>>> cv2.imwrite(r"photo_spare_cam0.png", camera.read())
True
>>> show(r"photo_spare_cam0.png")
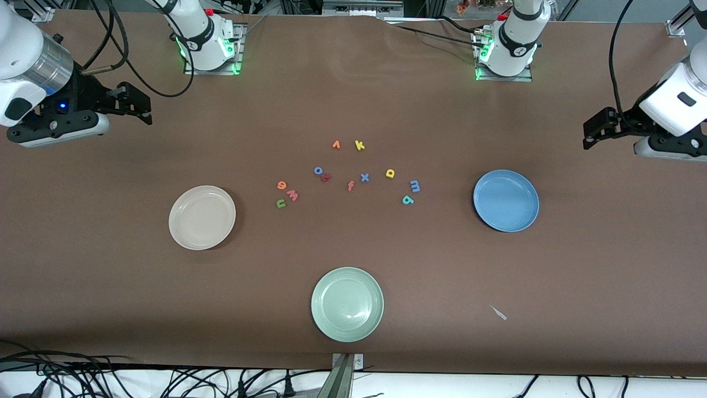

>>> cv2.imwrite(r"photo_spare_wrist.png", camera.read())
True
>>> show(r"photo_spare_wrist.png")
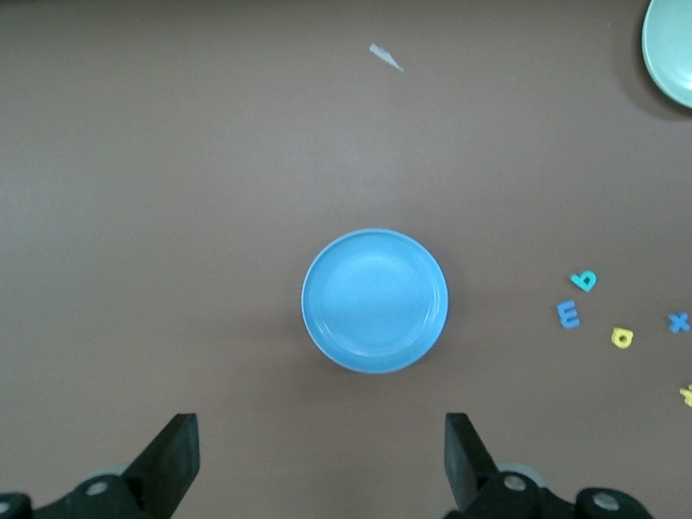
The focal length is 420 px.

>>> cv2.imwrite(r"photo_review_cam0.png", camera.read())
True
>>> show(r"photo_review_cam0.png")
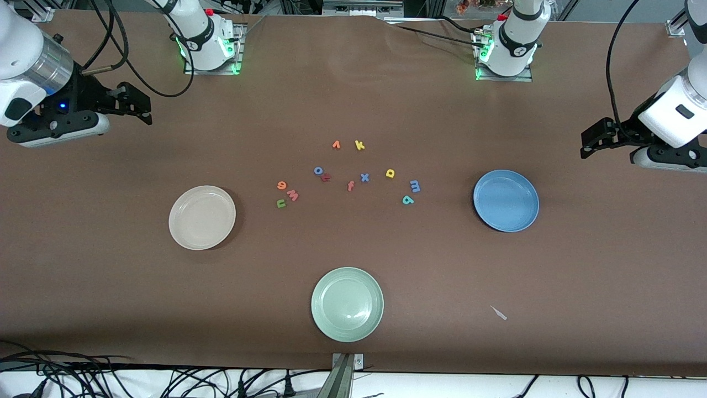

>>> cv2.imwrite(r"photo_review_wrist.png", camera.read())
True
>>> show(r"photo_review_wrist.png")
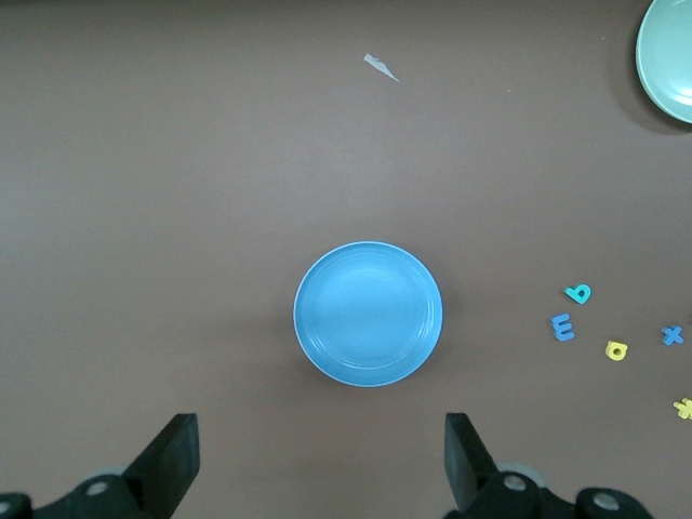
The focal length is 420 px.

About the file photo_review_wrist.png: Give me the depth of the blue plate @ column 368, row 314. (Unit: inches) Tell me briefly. Looks like 22.7 inches.
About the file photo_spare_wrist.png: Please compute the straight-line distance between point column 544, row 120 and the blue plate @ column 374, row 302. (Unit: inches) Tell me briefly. They're about 13.3 inches apart.
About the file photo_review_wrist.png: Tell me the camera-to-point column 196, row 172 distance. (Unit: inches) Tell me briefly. Close to 22.2 inches.
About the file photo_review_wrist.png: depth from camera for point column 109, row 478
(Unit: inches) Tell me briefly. 4.3 inches, roughly.
